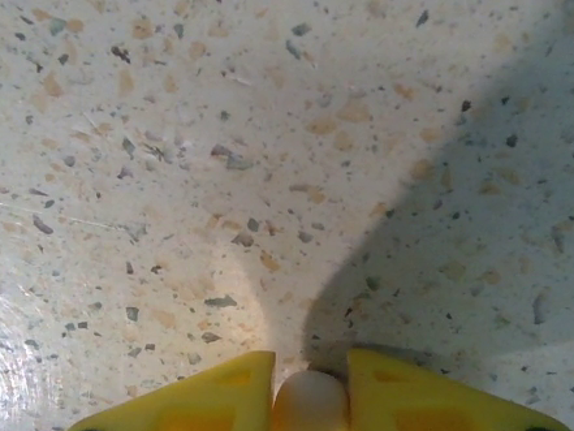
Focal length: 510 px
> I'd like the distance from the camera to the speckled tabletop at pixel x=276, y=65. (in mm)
About 70 mm
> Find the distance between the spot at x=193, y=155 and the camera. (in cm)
About 7.9 cm
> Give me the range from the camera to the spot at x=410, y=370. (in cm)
About 8.1 cm
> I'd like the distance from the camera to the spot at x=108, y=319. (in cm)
About 9.9 cm
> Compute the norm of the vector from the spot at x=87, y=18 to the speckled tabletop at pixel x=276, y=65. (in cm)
About 2.7 cm
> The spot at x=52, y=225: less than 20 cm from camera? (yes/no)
Yes
